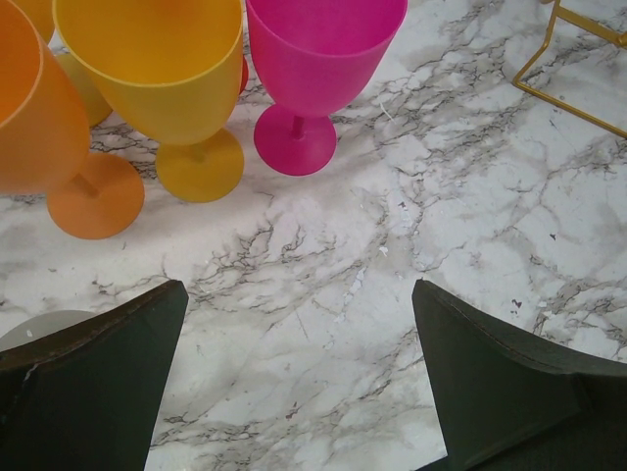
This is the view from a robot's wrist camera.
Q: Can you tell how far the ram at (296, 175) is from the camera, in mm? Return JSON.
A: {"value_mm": null}
Q: So how far away from us is the marble at (296, 287) in this picture, in mm? Return JSON.
A: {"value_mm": 323}
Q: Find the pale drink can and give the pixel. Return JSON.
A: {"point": null}
Q: What distance separates pixel (376, 195) from the camera, in mm? Return JSON.
A: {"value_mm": 351}
Q: How far is pixel (173, 407) located from pixel (242, 447), in mm? Return JSON.
A: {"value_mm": 61}
